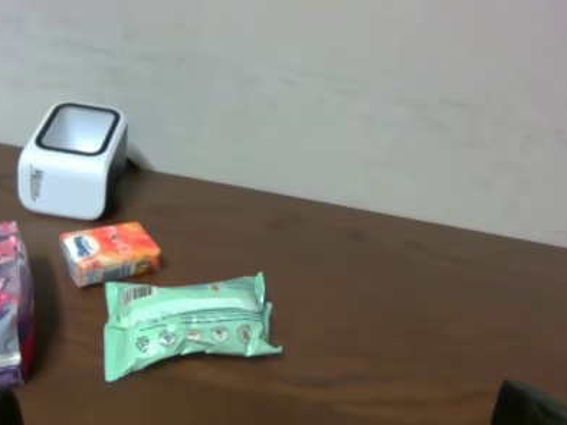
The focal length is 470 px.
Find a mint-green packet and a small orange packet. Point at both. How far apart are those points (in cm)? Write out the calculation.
Mint-green packet: pixel (176, 321), depth ≈ 32.1 cm
Small orange packet: pixel (112, 252), depth ≈ 39.1 cm
Difference across the image ≈ 8.0 cm
Depth difference = 39.1 - 32.1 = 7.0 cm
Straight-line distance = √(difference across the image² + depth difference²) = √(8.0² + 7.0²) = 10.6 cm
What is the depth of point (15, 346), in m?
0.276
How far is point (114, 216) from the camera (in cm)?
49.7
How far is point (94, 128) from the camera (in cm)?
49.2
